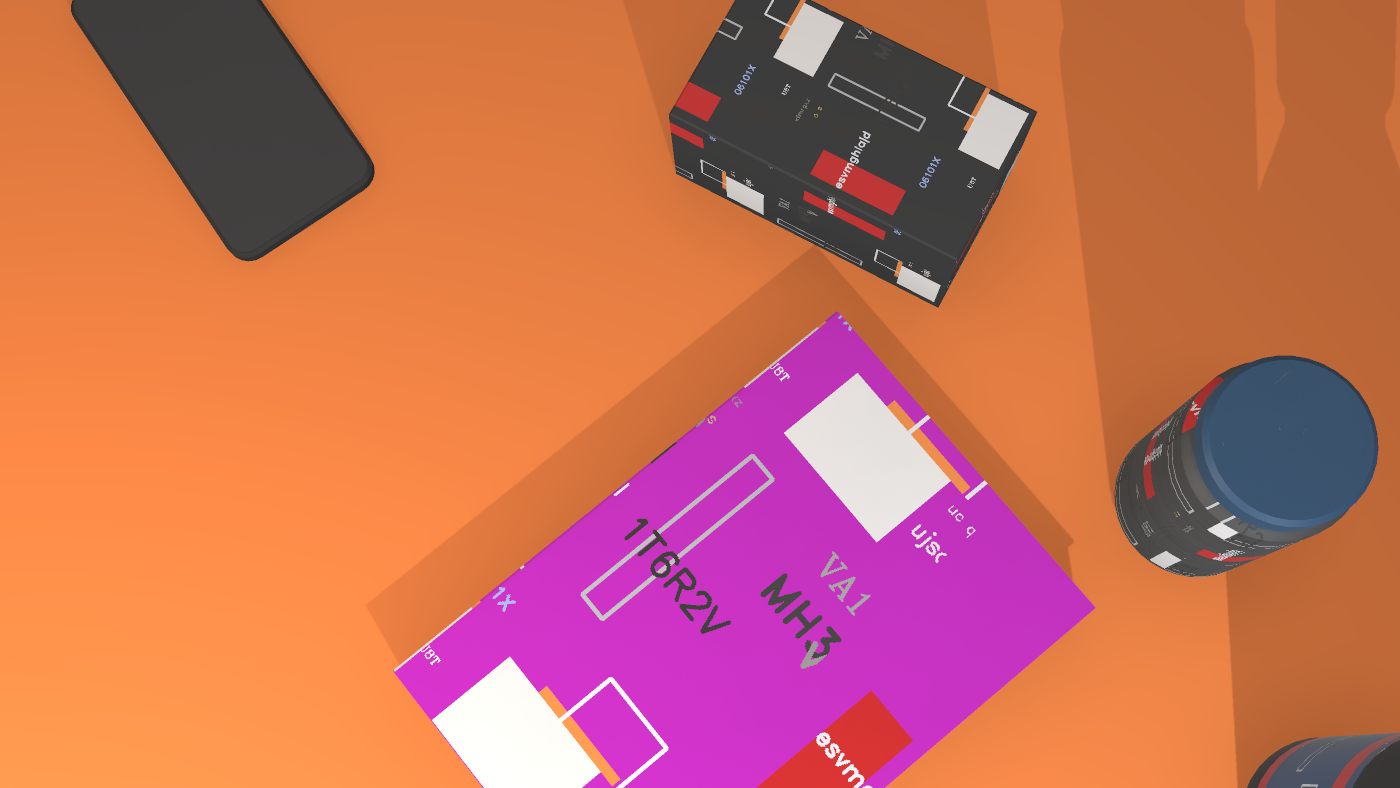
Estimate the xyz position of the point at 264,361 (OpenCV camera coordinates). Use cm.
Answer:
(-18.3, -1.4, 73.3)

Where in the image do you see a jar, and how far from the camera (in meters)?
(1247, 467), 0.574 meters

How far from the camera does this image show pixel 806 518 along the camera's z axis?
68.8 centimetres

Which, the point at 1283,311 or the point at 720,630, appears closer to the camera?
the point at 720,630

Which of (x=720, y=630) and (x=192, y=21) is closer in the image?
(x=720, y=630)

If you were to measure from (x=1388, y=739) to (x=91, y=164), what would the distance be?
1.851 feet

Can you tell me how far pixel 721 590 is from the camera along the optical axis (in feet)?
2.240

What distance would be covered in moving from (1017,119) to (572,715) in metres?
0.287

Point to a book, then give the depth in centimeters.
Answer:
(756, 603), 68.1 centimeters

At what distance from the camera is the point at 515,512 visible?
716 mm

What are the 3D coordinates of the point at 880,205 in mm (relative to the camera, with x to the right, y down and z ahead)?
(69, -72, 666)

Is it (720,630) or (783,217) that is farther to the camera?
(783,217)

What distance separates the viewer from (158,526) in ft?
2.360

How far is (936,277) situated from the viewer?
69.3 centimetres

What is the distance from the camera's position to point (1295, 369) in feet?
1.904

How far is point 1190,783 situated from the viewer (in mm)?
686

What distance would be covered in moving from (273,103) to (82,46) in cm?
9.4

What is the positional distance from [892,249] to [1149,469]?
0.432ft

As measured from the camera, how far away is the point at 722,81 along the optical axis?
2.226 ft
